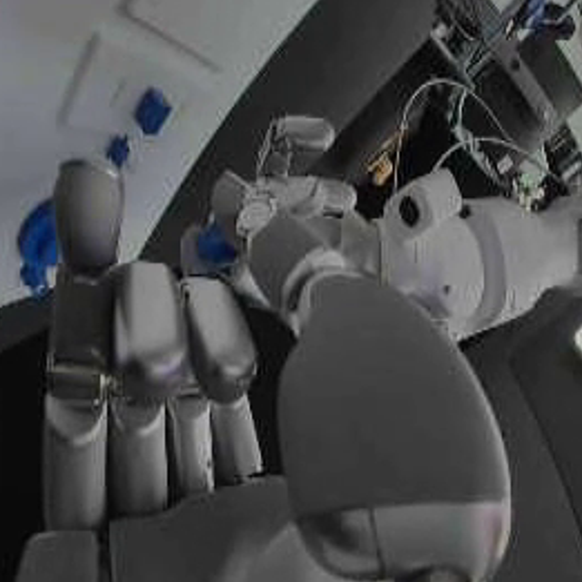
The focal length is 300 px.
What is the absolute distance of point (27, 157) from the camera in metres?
0.13

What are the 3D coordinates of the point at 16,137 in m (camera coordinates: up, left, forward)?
(0.073, 0.152, 0.116)

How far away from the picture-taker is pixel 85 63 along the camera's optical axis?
12.1 centimetres

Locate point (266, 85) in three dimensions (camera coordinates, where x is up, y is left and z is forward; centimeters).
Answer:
(17.8, 2.4, 29.7)

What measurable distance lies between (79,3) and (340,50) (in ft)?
1.10

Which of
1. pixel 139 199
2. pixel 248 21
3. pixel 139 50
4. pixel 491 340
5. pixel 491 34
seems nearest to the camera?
pixel 139 50

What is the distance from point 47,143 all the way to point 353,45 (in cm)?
38.4

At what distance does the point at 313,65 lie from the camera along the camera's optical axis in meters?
0.34

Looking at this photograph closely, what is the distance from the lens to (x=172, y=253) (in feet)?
1.48

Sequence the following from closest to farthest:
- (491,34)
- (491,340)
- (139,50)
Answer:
(139,50) < (491,34) < (491,340)

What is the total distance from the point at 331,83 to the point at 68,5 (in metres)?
0.40

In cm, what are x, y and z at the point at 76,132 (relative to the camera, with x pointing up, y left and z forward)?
(8.5, 13.7, 15.4)

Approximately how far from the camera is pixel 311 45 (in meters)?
0.29

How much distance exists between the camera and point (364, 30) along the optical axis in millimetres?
348

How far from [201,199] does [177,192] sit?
0.07 m

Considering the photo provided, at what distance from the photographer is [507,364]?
2.23 m

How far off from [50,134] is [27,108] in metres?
0.03

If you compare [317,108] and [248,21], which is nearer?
[248,21]

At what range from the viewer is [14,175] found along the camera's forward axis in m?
0.13

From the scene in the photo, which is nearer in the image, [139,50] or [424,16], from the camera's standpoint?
[139,50]

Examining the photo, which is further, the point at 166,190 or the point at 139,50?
the point at 166,190

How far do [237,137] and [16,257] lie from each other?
25.8cm

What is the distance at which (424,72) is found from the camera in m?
1.26
